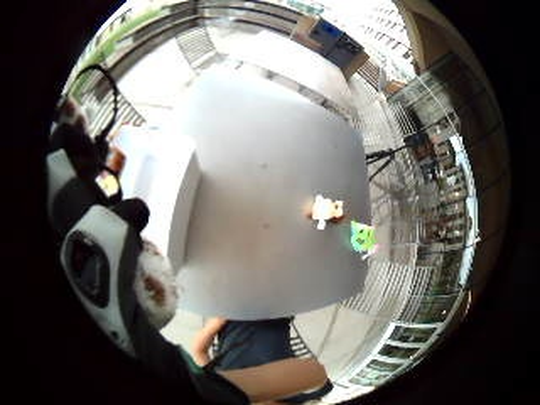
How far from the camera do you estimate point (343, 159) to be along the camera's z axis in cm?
55.7

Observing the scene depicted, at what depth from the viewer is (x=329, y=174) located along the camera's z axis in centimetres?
51.5

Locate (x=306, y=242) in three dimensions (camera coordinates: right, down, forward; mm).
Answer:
(117, 172, 440)

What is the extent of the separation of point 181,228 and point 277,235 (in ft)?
0.94

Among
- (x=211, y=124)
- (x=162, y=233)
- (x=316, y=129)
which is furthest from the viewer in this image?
(x=316, y=129)

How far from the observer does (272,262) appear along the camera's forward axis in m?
0.39

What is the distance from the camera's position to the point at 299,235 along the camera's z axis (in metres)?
0.44

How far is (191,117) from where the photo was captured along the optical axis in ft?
1.19

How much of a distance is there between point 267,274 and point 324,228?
0.27 meters

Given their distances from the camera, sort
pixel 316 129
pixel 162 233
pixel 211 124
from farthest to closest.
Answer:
pixel 316 129, pixel 211 124, pixel 162 233

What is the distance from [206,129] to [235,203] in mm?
280

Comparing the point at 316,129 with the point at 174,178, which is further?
the point at 316,129

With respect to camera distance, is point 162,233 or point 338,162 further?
point 338,162

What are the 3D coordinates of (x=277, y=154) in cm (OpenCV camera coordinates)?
(1.3, -14.9, 45.2)

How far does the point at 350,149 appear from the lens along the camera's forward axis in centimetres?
58.6

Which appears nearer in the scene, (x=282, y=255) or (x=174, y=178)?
(x=174, y=178)

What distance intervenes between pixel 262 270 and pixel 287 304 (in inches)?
7.41

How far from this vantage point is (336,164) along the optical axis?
53.7cm

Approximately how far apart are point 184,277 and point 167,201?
30.5cm

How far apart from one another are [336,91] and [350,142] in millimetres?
1093

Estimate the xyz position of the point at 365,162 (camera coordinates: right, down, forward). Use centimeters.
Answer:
(52.0, -18.4, 61.5)

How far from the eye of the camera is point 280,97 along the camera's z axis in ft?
1.65

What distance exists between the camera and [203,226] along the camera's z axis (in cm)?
34.4
